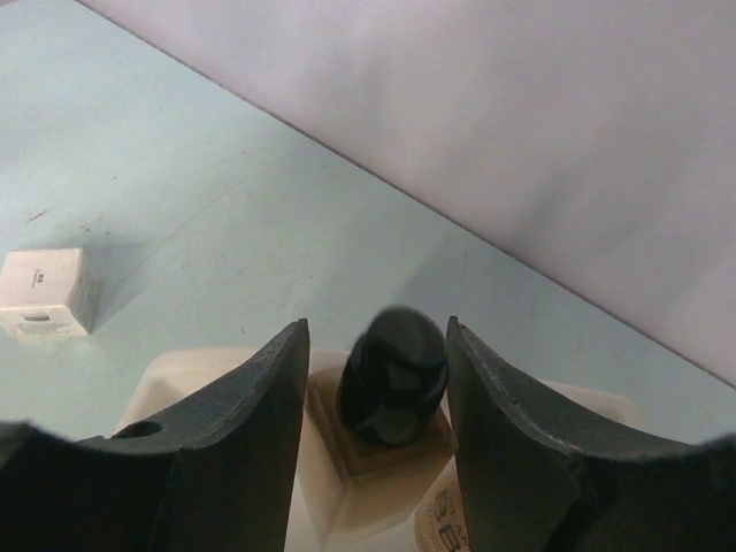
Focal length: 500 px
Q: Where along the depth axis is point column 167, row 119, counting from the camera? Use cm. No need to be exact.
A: About 58 cm
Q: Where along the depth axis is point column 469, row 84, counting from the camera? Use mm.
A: About 448 mm
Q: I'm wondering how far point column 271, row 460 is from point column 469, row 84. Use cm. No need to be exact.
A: About 43 cm
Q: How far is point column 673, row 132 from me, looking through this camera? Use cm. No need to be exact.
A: About 38 cm
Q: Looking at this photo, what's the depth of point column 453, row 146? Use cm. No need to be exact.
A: About 50 cm
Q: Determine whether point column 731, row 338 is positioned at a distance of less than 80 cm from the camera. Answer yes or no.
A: Yes
